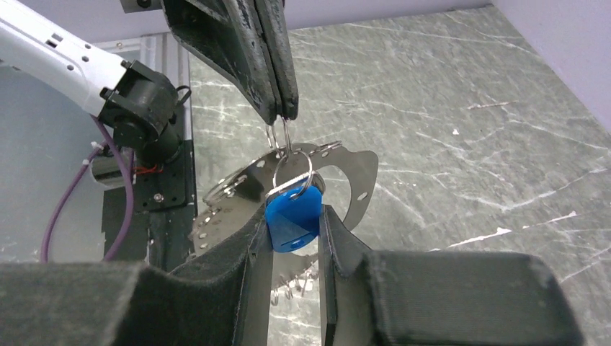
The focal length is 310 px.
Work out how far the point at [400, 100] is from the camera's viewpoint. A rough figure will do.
56 cm
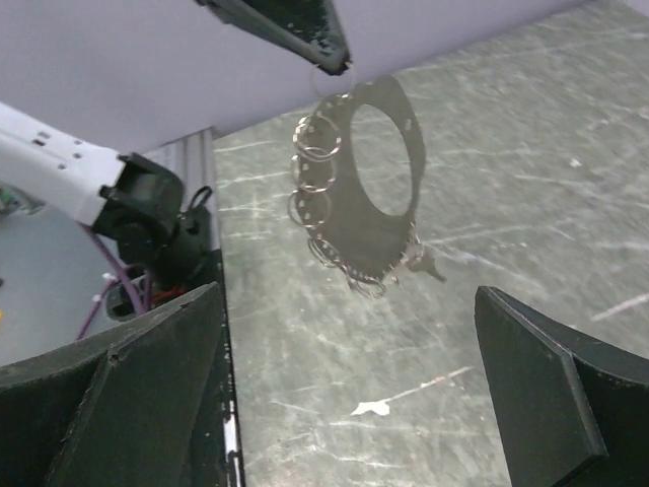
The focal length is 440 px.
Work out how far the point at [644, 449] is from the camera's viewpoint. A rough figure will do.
6 cm
